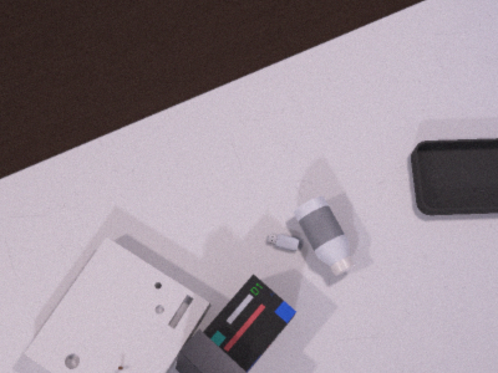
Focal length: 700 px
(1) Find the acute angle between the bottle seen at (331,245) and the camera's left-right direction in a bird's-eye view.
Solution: 63°.
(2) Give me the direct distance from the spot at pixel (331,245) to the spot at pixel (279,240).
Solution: 3.1 in.
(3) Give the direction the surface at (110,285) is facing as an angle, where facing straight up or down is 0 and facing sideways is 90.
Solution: 0°.
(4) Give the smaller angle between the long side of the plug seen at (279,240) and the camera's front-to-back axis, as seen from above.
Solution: 77°.
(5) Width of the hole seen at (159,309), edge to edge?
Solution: 0.5 in.
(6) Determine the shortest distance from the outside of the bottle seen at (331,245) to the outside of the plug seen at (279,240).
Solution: 0.5 in.
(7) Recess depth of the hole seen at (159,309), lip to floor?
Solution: 0.2 in.
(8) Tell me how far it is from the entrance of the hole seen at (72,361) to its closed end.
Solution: 0.5 in.
